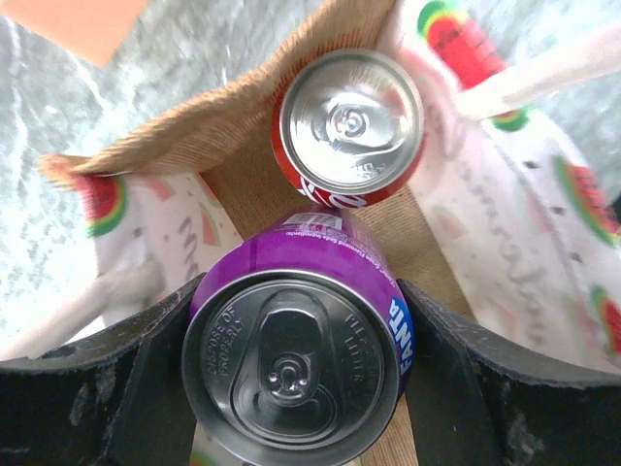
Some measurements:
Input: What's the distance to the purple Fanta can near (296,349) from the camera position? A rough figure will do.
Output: 9 centimeters
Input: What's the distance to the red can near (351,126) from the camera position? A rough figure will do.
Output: 14 centimeters
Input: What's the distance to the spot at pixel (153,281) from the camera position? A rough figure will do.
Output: 14 centimeters
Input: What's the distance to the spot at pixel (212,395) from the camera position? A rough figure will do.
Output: 8 centimeters
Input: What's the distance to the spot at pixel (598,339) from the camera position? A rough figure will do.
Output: 14 centimeters
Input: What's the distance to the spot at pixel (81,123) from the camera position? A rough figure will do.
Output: 26 centimeters
